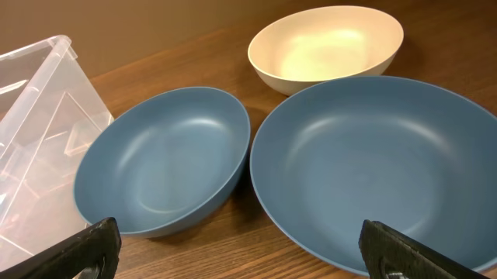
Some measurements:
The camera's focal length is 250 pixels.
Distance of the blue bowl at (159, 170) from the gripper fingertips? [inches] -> 9.5 in
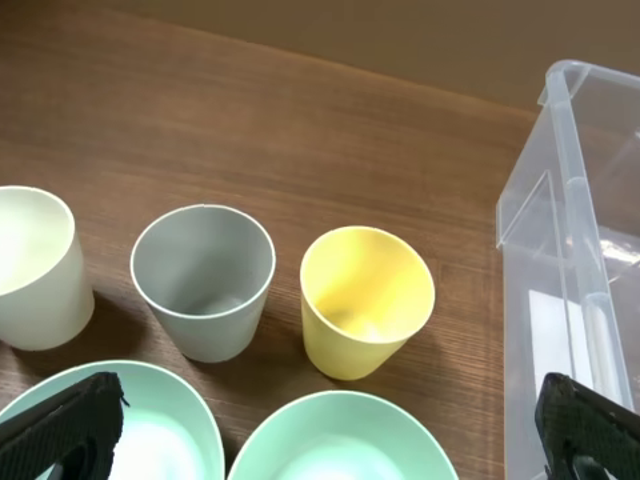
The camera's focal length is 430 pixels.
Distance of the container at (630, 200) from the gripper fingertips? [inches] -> 16.3 in
